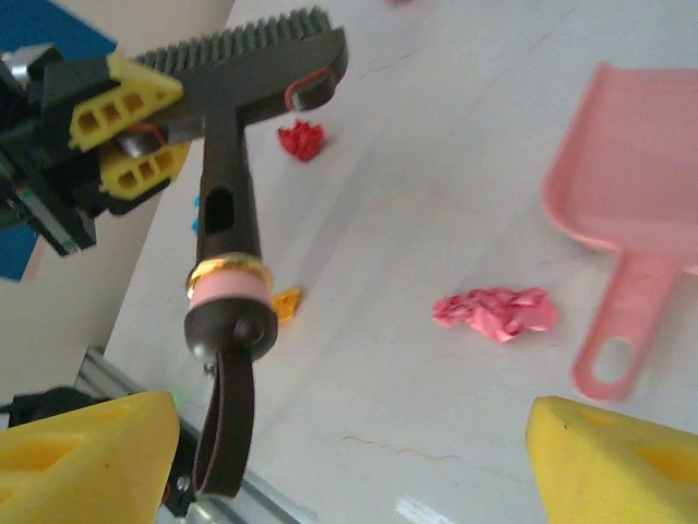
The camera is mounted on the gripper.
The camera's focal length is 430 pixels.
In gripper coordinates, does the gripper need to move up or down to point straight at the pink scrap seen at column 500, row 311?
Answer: To aim directly at the pink scrap seen at column 500, row 311, the end effector must shift, in its own frame, down.
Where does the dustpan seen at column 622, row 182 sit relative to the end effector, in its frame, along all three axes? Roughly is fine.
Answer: Seen from the gripper's frame, the fingertips reach the dustpan seen at column 622, row 182 by moving 162 millimeters to the right, 0 millimeters up and 182 millimeters forward.
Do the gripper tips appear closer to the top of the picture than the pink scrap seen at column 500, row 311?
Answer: No.
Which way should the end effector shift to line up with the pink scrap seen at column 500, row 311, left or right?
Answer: To line up with the pink scrap seen at column 500, row 311, the gripper must shift right.
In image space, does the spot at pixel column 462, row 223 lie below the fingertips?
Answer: No.
